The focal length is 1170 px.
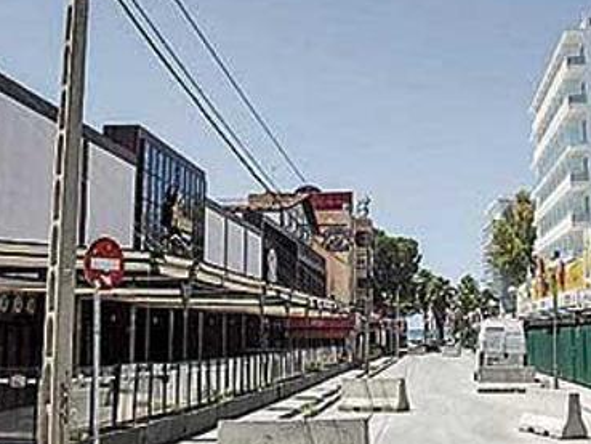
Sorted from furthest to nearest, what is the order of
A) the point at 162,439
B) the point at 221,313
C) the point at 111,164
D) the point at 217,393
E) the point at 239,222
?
the point at 239,222, the point at 221,313, the point at 111,164, the point at 217,393, the point at 162,439

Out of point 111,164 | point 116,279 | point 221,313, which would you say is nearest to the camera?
point 116,279

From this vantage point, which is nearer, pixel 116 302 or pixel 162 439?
pixel 162 439

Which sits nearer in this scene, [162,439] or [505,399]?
[162,439]

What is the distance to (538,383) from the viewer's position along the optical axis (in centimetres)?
4582

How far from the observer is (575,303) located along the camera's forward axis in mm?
43845

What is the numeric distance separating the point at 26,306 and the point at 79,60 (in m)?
16.3

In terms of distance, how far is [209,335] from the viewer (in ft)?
158

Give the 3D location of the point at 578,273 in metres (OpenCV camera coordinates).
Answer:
(10.91, 2.00, 44.24)

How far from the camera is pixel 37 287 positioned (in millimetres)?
25388

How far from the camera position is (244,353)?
3351 centimetres

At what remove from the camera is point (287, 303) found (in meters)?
41.7

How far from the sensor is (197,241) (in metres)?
50.2

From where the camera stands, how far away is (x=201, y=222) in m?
51.1

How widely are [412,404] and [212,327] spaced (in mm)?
15226

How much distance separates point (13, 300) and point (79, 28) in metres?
15.5

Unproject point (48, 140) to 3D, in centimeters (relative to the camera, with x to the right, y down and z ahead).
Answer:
(-613, -207, 3024)

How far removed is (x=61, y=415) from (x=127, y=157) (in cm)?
2564

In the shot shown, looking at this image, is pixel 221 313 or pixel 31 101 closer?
pixel 31 101

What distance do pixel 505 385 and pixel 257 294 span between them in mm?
15398

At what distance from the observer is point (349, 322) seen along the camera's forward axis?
7796 cm

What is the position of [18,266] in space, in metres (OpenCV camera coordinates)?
(-4.75, 0.76, 21.05)

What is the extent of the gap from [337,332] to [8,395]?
59.6m
